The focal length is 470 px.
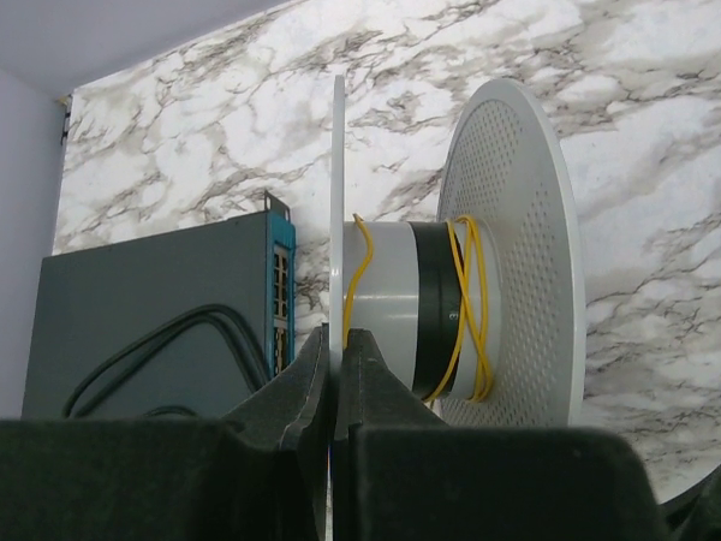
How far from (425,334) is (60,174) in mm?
635

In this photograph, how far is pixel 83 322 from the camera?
0.46 metres

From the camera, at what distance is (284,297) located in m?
0.42

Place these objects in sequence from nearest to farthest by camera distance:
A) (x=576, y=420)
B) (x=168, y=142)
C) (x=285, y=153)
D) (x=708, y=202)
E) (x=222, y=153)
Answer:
(x=576, y=420), (x=708, y=202), (x=285, y=153), (x=222, y=153), (x=168, y=142)

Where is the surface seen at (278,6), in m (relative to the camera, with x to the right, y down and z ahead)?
(-0.092, -0.295, 0.532)

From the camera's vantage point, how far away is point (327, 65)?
48.4 cm

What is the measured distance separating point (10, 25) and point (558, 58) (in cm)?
59.9

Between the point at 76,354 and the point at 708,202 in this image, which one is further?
the point at 76,354

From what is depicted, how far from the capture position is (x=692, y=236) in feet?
1.06

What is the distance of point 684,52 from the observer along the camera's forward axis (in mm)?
356

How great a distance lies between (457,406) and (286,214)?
0.940ft

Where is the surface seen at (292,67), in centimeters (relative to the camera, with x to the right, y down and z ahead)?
(-7.2, -21.3, 50.1)

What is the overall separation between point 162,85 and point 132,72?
6.4 cm

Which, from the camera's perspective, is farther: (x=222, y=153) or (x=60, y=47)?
(x=60, y=47)

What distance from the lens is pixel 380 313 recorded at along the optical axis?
6.75 inches

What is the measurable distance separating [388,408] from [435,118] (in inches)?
14.96

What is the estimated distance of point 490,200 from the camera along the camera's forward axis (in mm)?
186

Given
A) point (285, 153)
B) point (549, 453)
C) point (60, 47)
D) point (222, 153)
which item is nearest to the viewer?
point (549, 453)

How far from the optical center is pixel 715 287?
31.2 centimetres

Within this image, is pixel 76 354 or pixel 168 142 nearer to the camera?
pixel 76 354

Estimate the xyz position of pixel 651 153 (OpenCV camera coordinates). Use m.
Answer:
(0.217, -0.087, 0.347)

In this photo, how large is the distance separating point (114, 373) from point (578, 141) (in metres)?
0.45

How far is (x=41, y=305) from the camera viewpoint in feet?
1.62
